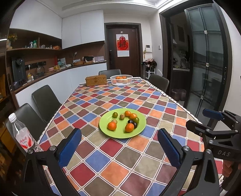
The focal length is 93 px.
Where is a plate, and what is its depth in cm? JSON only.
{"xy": [119, 135], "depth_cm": 35.4}
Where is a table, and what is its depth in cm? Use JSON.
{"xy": [105, 164], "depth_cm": 25.2}
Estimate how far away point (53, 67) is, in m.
1.456
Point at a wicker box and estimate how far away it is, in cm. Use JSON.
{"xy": [96, 80], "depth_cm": 104.2}
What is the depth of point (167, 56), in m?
1.666
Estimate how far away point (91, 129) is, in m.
0.410
